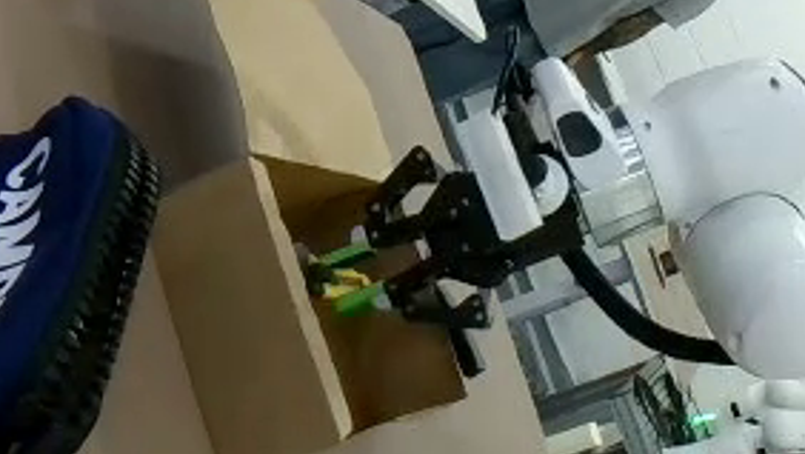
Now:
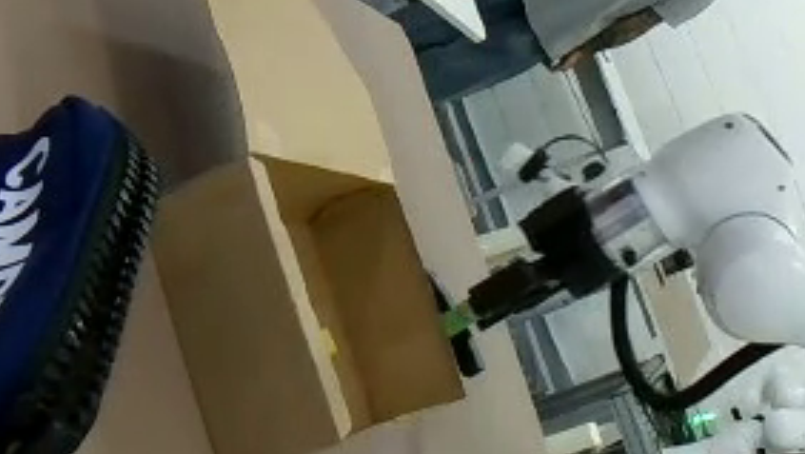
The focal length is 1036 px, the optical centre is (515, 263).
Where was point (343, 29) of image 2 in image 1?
[343, 28]
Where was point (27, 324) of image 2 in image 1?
[28, 324]
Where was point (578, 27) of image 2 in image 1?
[579, 27]
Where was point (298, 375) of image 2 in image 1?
[299, 376]
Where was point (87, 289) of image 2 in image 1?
[88, 291]
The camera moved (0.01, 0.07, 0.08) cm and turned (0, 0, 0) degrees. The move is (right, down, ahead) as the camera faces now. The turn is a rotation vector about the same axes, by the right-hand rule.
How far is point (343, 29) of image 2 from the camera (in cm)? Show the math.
Match in image 1: (343, 28)
Lens distortion: small
Without the rotation = (343, 28) rotated by (0, 0, 0) degrees = (343, 28)
Shift in y = 28 - 29 = -1 px, too small to triangulate
Estimated depth ≈ 109.9 cm
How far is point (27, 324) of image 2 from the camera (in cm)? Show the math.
Match in image 1: (28, 324)
Lens distortion: too large to triangulate
Estimated depth ≈ 36.9 cm
